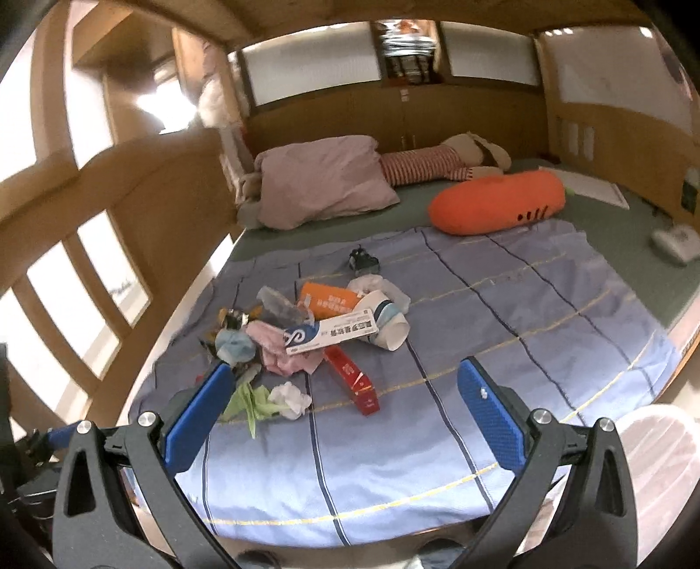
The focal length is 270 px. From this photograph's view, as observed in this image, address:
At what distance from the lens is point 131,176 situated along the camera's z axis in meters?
0.420

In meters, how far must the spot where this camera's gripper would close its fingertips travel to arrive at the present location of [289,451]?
0.240

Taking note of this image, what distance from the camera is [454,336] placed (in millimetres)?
385

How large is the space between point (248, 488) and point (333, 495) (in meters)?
0.107

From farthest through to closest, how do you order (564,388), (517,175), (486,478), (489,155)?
(489,155) → (517,175) → (564,388) → (486,478)

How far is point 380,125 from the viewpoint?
3.986 feet

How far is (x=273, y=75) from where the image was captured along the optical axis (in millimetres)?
1084

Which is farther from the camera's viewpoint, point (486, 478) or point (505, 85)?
point (505, 85)

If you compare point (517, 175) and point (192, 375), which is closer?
point (192, 375)

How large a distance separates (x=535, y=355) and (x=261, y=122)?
1.458 m

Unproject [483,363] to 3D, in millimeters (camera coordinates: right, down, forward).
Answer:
(190, 112, 329)

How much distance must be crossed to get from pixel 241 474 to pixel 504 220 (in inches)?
28.55

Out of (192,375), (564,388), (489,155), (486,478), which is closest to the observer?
(486,478)

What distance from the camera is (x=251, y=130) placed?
1.182m

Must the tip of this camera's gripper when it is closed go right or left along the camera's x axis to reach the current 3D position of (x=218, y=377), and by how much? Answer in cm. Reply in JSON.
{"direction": "left", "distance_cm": 5.1}

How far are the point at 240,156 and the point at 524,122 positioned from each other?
1.627 meters

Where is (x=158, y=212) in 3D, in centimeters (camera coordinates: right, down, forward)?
(-46.3, -17.6, 52.8)

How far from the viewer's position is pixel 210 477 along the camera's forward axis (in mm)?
251

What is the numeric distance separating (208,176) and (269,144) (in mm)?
559

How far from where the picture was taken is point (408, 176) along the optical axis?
1.024 metres

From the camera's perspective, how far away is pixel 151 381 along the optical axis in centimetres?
40.3

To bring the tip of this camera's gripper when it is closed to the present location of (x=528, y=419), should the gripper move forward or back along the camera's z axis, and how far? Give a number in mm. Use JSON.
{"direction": "back", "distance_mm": 69}

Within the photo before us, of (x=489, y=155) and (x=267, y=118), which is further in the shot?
(x=267, y=118)

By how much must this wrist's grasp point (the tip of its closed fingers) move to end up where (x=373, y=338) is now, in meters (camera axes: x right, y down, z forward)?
(0.038, 0.043, 0.253)

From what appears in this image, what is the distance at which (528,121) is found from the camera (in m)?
1.152

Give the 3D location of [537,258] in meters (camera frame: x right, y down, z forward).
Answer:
(0.419, -0.055, 0.483)

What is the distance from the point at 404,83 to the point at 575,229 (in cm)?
116.9
